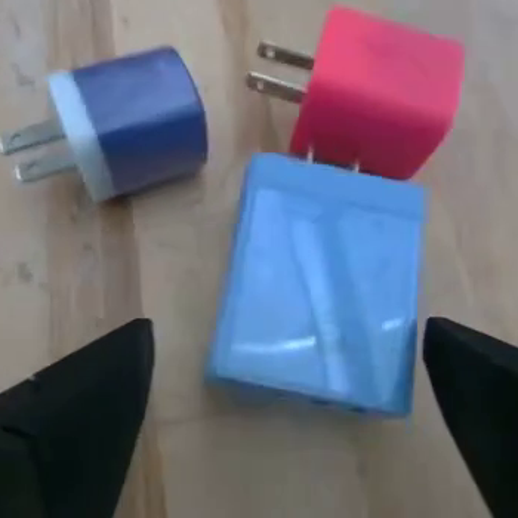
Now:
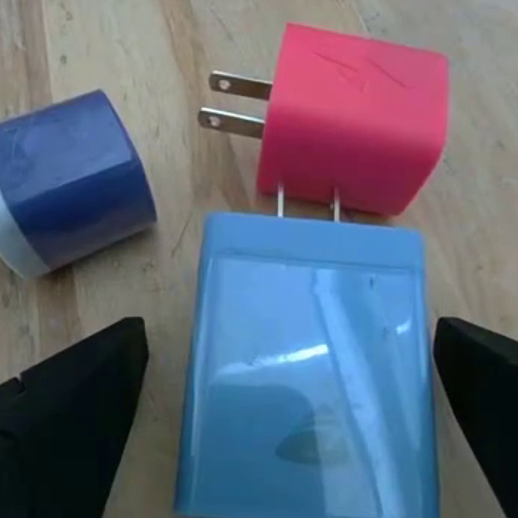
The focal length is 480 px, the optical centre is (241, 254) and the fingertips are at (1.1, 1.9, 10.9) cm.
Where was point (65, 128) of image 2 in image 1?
[144, 73]
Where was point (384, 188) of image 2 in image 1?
[398, 155]
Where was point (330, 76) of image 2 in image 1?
[365, 54]
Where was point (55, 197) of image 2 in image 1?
[134, 130]
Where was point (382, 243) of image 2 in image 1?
[393, 192]
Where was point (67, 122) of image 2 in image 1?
[145, 68]
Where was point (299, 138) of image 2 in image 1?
[333, 105]
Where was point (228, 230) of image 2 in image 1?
[267, 168]
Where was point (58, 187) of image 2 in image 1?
[138, 122]
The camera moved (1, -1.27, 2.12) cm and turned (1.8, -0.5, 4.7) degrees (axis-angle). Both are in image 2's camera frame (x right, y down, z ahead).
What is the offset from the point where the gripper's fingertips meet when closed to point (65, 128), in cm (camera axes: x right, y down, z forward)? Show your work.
Match in image 1: (144, 73)
Lens distortion: small
Corrected for the turn = (144, 73) rotated by (-1.8, 0.5, -4.7) degrees = (136, 99)
Disparity in x = 136 - 65 = 71 px
Pixels from centre = 136 - 241 = -105 px
Depth = (focal length * move right - pixels from centre * move ahead) / disparity = (480 * 1 - (-105) * 2.12) / 71 = (480 - (-222.6)) / 71 = 702.6 / 71 = 9.9 cm
Right of the camera = (x - centre x) * depth / focal length = (65 - 241) * 9.9 / 480 = -3.6 cm
Down from the camera = (y - centre y) * depth / focal length = (128 - 254) * 9.9 / 480 = -2.6 cm
Offset = (right, down, depth) - fingertips = (-3.6, -2.6, 9.9) - (1.1, 1.9, 10.9) = (-4.7, -4.5, -1.0) cm
Between the fingers? no
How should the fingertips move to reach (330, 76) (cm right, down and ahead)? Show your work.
Match in image 1: (365, 54)
Lens distortion: small
Corrected for the turn = (365, 54) rotated by (-1.8, 0.5, -4.7) degrees = (352, 62)
Disparity in x = 352 - 330 = 22 px
Pixels from centre = 352 - 241 = 111 px
Depth = (focal length * move right - pixels from centre * move ahead) / disparity = (480 * 1 - 111 * 2.12) / 22 = (480 - 235.32) / 22 = 244.68 / 22 = 11.1 cm
Right of the camera = (x - centre x) * depth / focal length = (330 - 241) * 11.1 / 480 = 2.1 cm
Down from the camera = (y - centre y) * depth / focal length = (76 - 254) * 11.1 / 480 = -4.1 cm
Offset = (right, down, depth) - fingertips = (2.1, -4.1, 11.1) - (1.1, 1.9, 10.9) = (1.0, -6.0, 0.2) cm
Between the fingers? no
